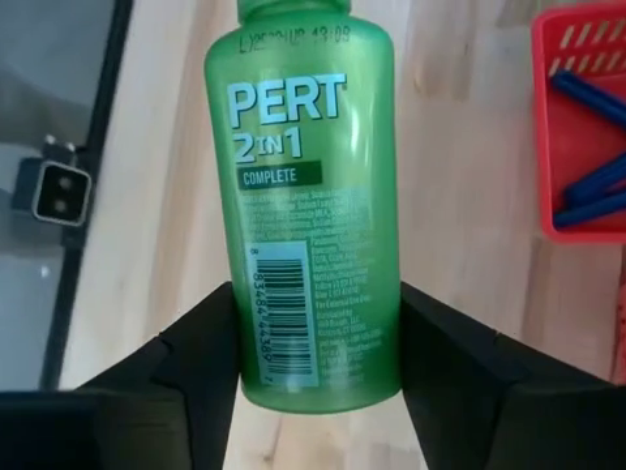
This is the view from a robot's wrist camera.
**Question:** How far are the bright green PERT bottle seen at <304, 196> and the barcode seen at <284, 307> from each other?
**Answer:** 2.3 centimetres

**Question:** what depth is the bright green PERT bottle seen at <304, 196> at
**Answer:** 8.2 centimetres

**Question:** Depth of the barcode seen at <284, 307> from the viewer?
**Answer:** 8.7 centimetres

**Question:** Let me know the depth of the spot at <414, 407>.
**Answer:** 9.8 centimetres

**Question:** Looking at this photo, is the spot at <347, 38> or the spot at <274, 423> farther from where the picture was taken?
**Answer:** the spot at <274, 423>

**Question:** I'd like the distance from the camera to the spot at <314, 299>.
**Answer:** 8.6 centimetres

